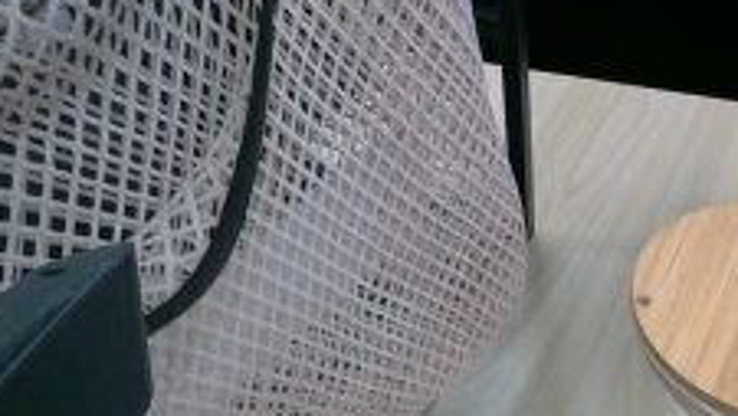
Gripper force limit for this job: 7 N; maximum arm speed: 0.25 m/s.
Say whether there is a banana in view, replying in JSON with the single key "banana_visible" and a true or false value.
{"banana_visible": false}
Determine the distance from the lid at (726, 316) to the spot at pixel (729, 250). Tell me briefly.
About 0.8 inches.
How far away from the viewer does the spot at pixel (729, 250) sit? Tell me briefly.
6.8 inches or so.
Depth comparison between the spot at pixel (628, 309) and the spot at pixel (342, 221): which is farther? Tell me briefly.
The spot at pixel (628, 309), by depth.
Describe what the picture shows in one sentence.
A white mesh bag or basket with dark trim stands on a pale wood-grain surface, with a round wooden lid at the right and a dark gripper part at the lower left.
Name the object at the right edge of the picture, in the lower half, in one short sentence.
It is a round, light wooden lid.
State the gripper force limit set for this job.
7 N
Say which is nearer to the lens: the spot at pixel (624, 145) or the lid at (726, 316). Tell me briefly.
Going with the lid at (726, 316).
